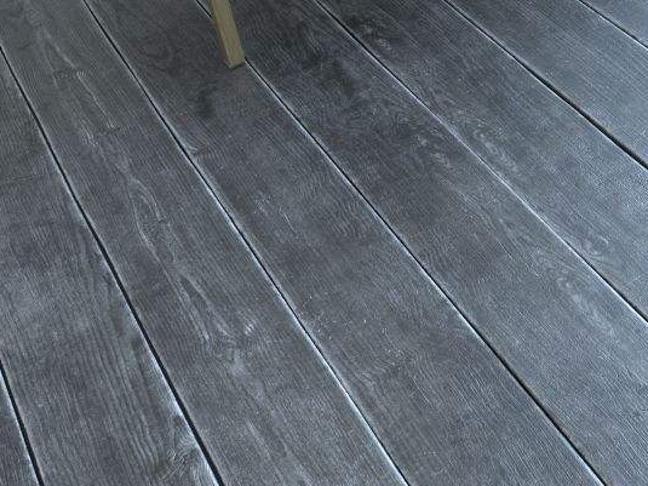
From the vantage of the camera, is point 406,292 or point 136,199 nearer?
point 406,292

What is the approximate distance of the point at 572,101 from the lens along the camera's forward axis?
5.18 feet

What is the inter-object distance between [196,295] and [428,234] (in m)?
0.32

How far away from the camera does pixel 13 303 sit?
151 centimetres

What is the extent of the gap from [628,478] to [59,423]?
66 cm

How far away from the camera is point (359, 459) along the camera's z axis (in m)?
1.26

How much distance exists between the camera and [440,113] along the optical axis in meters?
1.61

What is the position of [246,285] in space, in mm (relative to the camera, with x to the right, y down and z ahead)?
(-102, 53, 1456)

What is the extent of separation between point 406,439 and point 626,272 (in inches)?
13.8

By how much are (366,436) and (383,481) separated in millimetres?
58

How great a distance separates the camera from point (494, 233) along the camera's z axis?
4.70ft

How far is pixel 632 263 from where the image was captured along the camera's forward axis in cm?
136

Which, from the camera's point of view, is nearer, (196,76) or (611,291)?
(611,291)

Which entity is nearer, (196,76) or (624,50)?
(624,50)

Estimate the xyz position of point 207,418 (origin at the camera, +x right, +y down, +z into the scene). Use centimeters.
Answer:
(-14, 20, 133)

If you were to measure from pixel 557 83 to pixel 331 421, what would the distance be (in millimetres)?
643

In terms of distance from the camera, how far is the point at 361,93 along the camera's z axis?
1.67 m

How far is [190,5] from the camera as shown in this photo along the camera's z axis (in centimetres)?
192

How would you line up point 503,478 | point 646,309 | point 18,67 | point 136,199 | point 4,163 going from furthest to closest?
point 18,67
point 4,163
point 136,199
point 646,309
point 503,478

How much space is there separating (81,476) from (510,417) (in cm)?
49

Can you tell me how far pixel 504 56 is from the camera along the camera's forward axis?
65.8 inches

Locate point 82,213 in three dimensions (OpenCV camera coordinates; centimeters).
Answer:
(-36, -5, 164)

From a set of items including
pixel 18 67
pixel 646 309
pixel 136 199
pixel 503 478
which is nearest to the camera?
pixel 503 478
